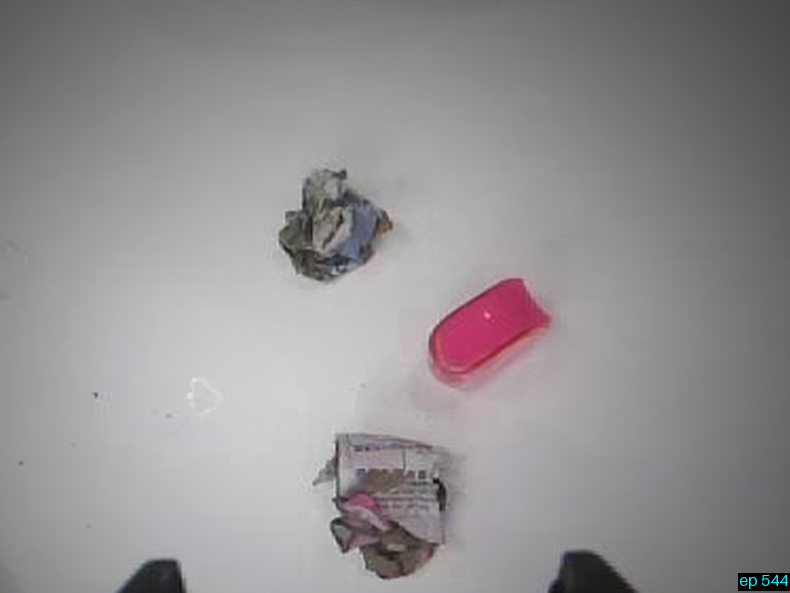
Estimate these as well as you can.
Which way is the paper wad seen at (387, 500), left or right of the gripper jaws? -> Right, no doubt.
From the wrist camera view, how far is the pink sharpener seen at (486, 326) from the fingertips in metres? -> Close to 0.197 m.
